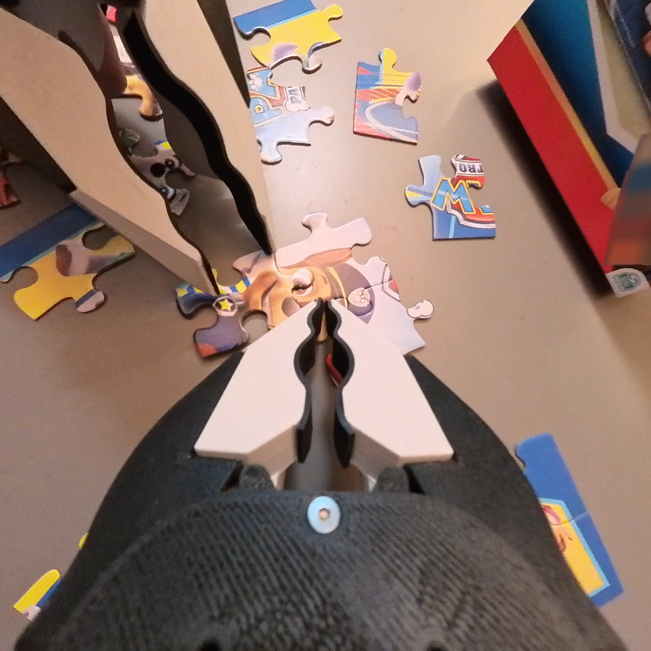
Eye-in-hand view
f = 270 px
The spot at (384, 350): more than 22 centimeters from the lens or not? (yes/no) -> no
